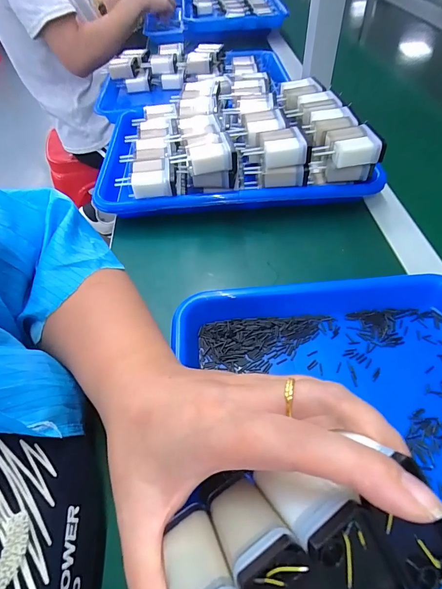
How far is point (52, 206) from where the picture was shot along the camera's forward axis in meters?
0.269

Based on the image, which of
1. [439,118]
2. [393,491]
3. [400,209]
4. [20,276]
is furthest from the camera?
[439,118]

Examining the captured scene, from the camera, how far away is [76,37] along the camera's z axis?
2.579 ft

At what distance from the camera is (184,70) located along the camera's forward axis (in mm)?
619

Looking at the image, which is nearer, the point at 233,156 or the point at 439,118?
the point at 233,156

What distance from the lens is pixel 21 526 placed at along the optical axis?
0.142 m

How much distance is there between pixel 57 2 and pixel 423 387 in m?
0.916

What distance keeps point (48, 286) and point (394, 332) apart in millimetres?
273

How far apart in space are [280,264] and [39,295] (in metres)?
0.225

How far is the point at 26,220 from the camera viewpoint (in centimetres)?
25.1

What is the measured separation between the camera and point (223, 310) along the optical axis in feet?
0.954

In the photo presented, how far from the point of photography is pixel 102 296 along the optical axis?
0.231 metres

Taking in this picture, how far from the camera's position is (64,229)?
0.846ft

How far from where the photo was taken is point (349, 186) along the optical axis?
1.189 ft

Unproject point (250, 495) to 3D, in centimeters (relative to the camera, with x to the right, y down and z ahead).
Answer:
(1.2, 8.2, 13.8)

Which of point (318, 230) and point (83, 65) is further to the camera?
point (83, 65)

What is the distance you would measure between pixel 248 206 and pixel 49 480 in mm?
310

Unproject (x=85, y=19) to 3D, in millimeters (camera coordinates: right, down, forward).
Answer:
(-321, -653, 789)

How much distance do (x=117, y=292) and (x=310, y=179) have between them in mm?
275

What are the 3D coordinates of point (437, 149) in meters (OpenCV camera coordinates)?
(1.137, -0.760, 1.753)

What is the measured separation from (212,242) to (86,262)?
15.4cm

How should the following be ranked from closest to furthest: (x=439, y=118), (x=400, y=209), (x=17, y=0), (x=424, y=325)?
(x=424, y=325)
(x=400, y=209)
(x=17, y=0)
(x=439, y=118)

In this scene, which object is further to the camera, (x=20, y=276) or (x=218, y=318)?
(x=218, y=318)
